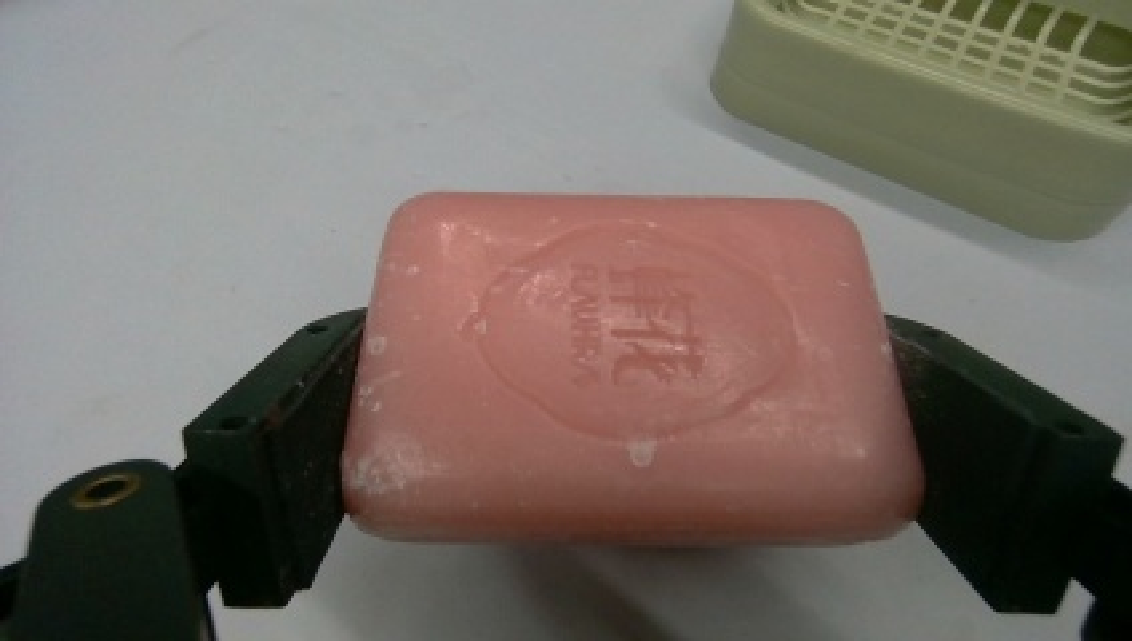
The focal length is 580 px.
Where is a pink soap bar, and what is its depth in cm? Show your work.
Position in the image: (626, 388)
Edges: (360, 365), (894, 374)
Apparent size = √((894 − 360)² + (374 − 365)²) = 534 px
Physical size ≈ 7.1 cm
Distance from the camera = focal length × physical size / apparent size = 580 × 7.1 / 534 = 7.7 cm
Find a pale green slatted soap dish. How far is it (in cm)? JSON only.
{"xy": [965, 94], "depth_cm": 14.8}
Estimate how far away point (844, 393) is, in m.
0.07
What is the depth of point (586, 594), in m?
0.12
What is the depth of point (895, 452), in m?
0.07
